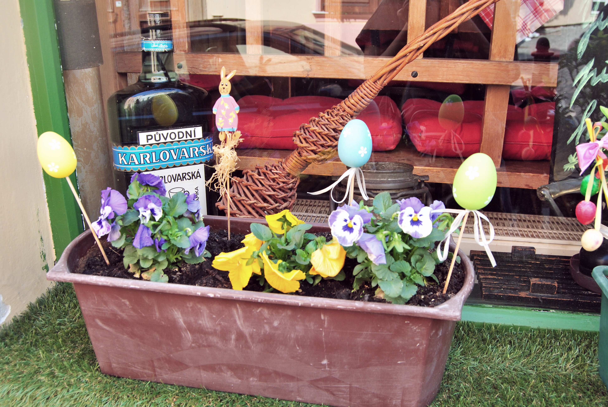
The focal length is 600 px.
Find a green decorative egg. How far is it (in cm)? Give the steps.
Position in the image: (475, 182)
Endpoints: (467, 208), (483, 153)
Span in pixels = √((483 - 467)² + (208 - 153)²) = 57 px
Actual span ≈ 6.2 cm
Depth = focal length × actual span / span in pixels = 600 × 6.2 / 57 = 65.3 cm
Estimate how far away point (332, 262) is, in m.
0.682
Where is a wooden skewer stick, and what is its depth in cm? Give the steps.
Position in the image: (87, 219)
Endpoints: (66, 176), (109, 264)
Span in pixels = √((109 - 66)² + (264 - 176)²) = 98 px
Actual span ≈ 12.1 cm
Depth = focal length × actual span / span in pixels = 600 × 12.1 / 98 = 74.1 cm
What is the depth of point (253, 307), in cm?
68.0
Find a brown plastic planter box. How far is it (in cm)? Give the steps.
Position in the image: (266, 337)
Endpoints: (50, 277), (445, 359)
Span in pixels = √((445 - 50)² + (359 - 277)²) = 403 px
Actual span ≈ 46.9 cm
Depth = focal length × actual span / span in pixels = 600 × 46.9 / 403 = 69.8 cm
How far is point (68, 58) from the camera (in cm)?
96.8
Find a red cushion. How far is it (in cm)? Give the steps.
Position in the image: (299, 111)
Endpoints: (238, 120), (400, 121)
Span in pixels = √((400 - 238)² + (121 - 120)²) = 162 px
Actual span ≈ 28.7 cm
Depth = focal length × actual span / span in pixels = 600 × 28.7 / 162 = 106.3 cm
